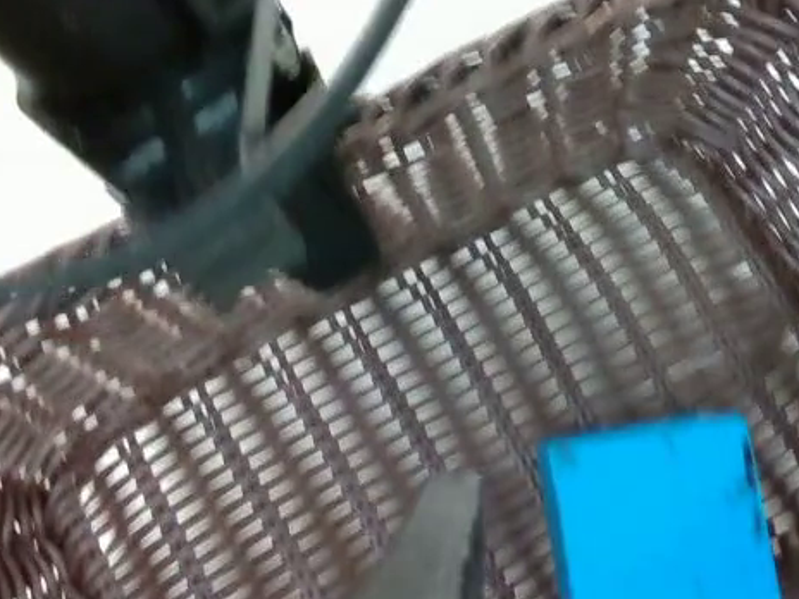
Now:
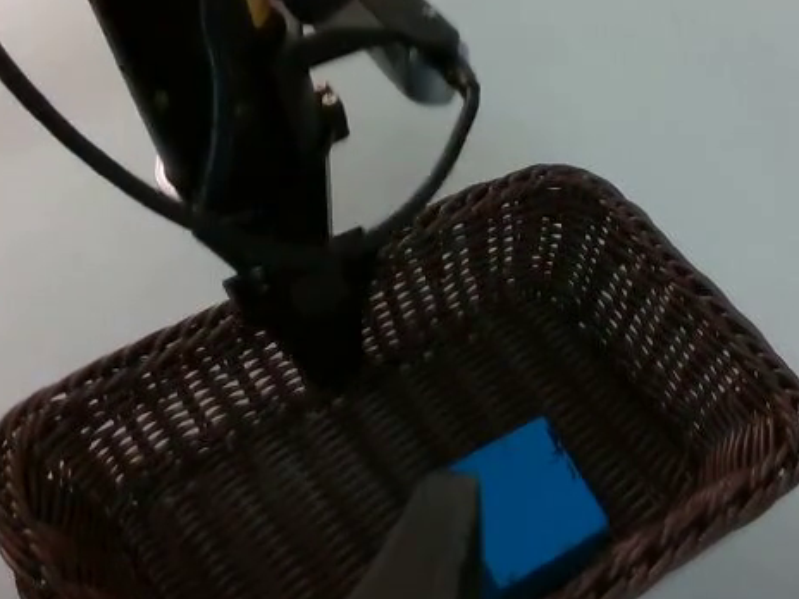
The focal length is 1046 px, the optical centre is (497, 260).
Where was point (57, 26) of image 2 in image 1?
out of view
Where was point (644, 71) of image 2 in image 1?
out of view
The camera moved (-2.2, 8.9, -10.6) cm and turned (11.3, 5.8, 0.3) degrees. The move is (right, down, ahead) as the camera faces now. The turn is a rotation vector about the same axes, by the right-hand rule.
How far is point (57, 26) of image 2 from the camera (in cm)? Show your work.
Match in image 1: out of view, so can't triangulate
Depth ≈ 63.7 cm
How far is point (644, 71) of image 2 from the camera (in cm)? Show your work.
Match in image 1: out of view, so can't triangulate
Depth ≈ 64.0 cm
